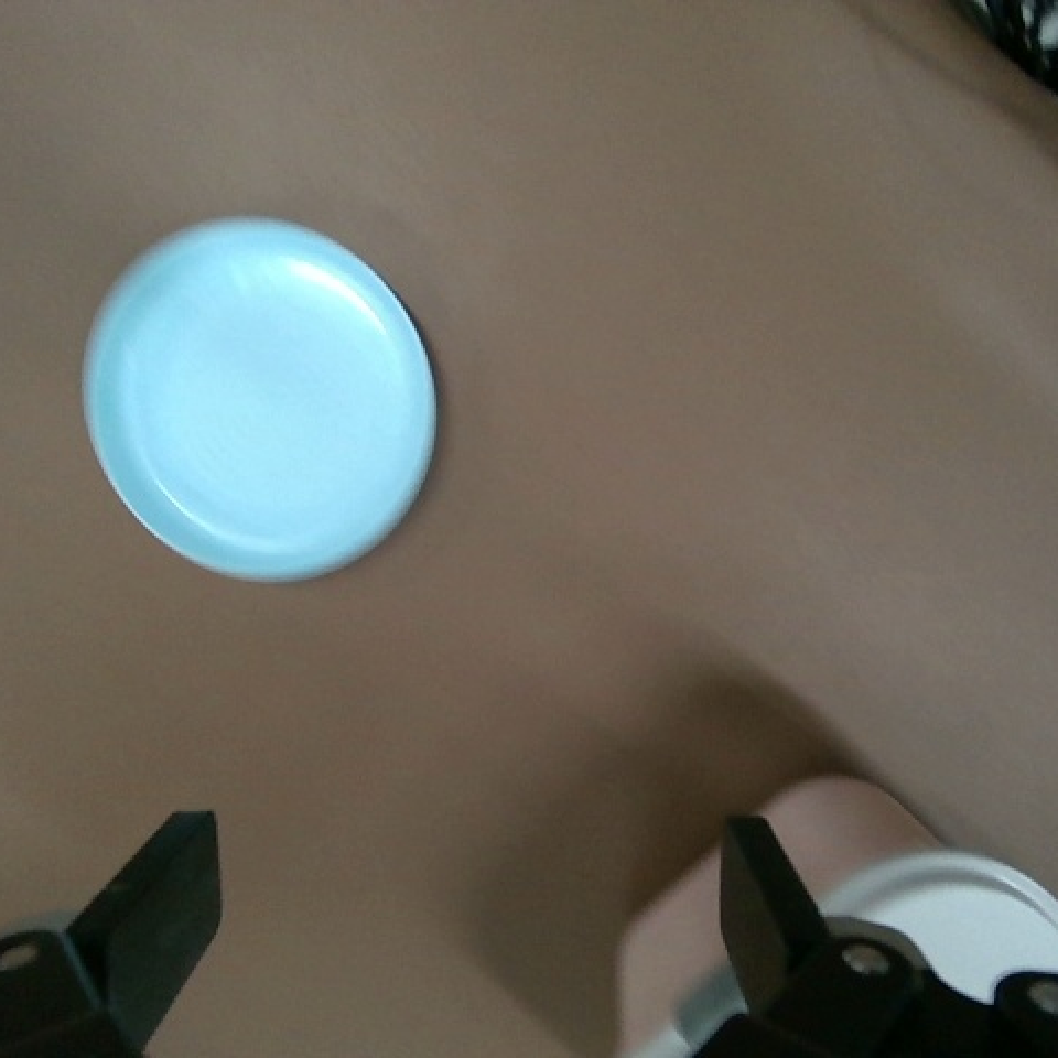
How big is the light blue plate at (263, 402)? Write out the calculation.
Real span ≈ 19.0 cm
Edges: (260, 221), (260, 578)
Span in pixels = 578 − 221 = 357 px
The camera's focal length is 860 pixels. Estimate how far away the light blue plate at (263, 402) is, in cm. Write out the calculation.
Distance = focal length × real span / span in pixels = 860 × 19.0 / 357 = 45.8 cm
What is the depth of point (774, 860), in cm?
13.2
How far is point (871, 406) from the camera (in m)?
0.464
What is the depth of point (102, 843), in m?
0.515
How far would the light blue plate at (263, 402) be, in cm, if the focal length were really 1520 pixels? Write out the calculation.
Distance = focal length × real span / span in pixels = 1520 × 19.0 / 357 = 80.9 cm
